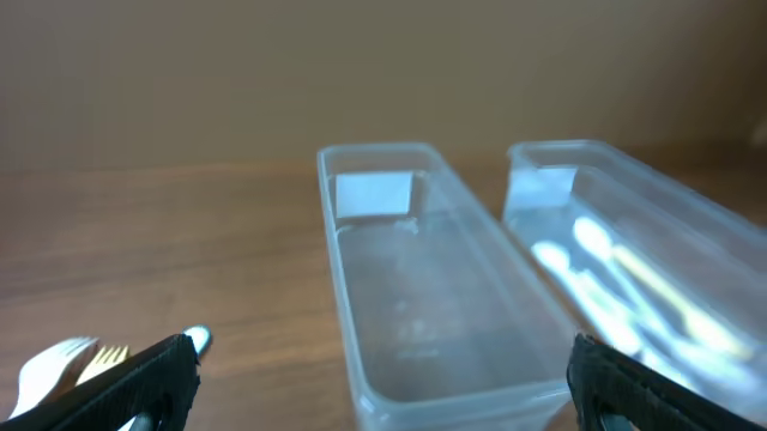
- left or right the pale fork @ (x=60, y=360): Left.
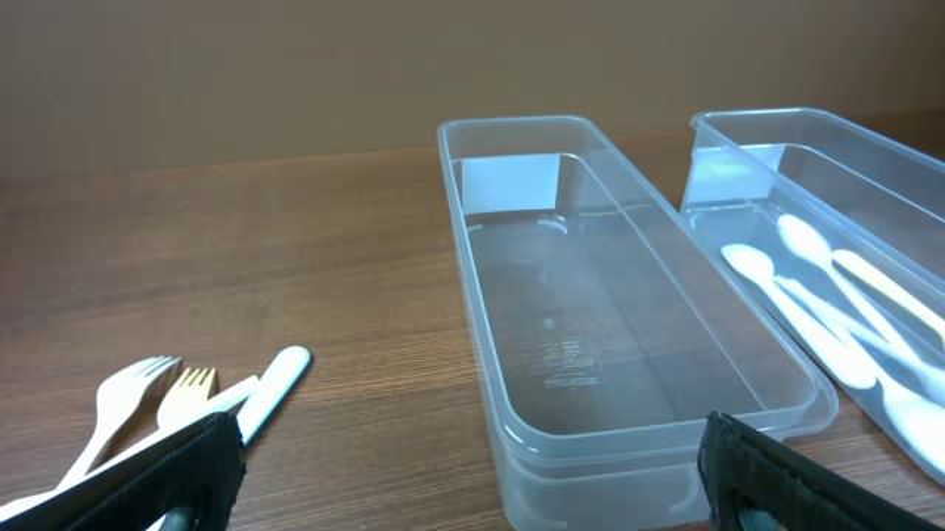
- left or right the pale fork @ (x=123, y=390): Left.
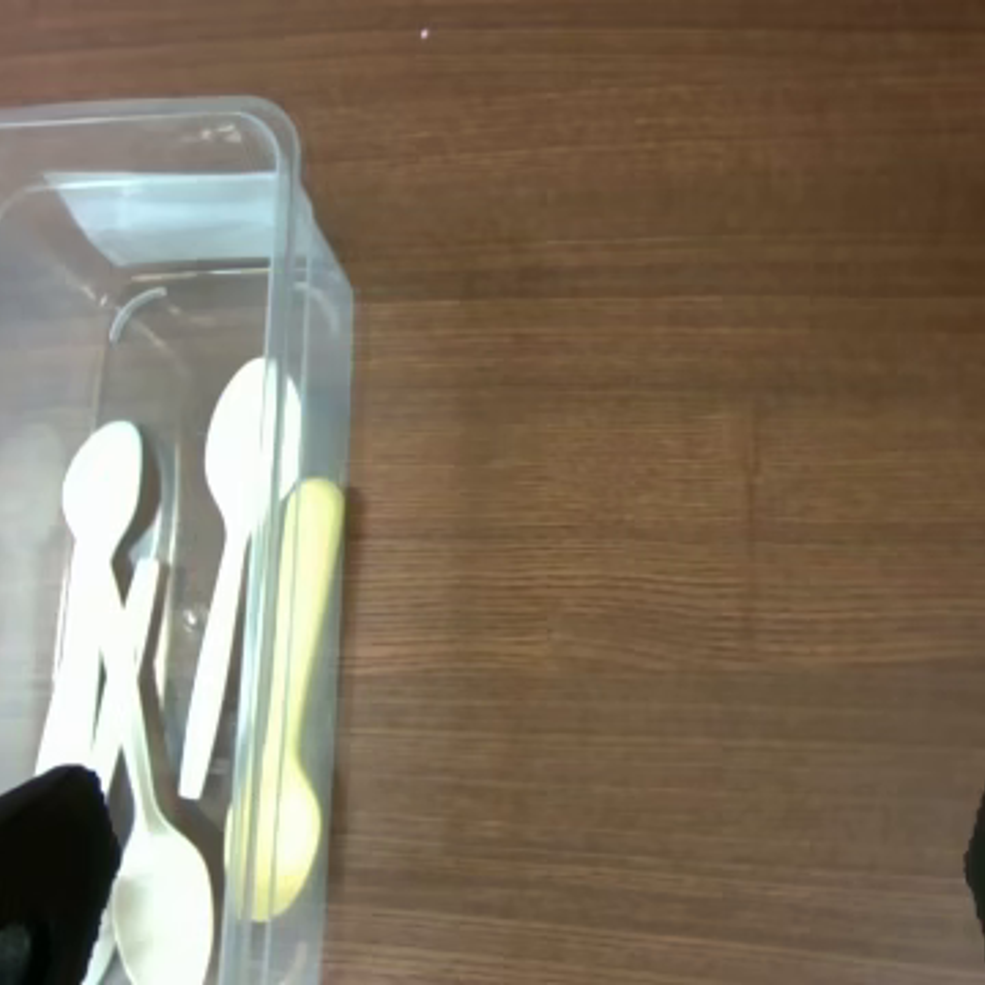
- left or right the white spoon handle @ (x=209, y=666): Left.
